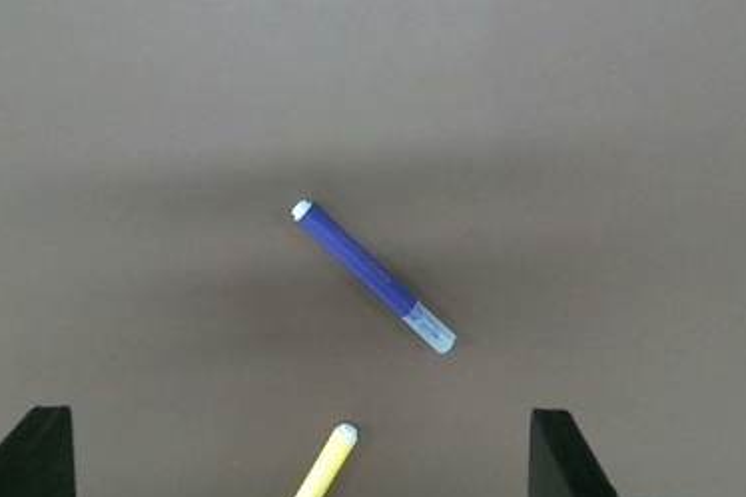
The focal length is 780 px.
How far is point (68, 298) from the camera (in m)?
0.492
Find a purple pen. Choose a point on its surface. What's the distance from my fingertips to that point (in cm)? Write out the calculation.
Where the fingertips would meet: at (302, 426), depth: about 16.4 cm
Purple pen: at (312, 216), depth: about 47.8 cm
Ahead = object depth - fingertip depth = 47.8 - 16.4 = 31.4 cm
Right of the fingertips: about -1.4 cm
Down from the fingertips: about -1.2 cm
Total distance = sqrt(ahead^2 + right^2 + down^2) = sqrt(31.4^2 + (-1.4)^2 + (-1.2)^2) = 31.5 cm
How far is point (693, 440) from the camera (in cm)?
50.5
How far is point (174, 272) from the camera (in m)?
0.490
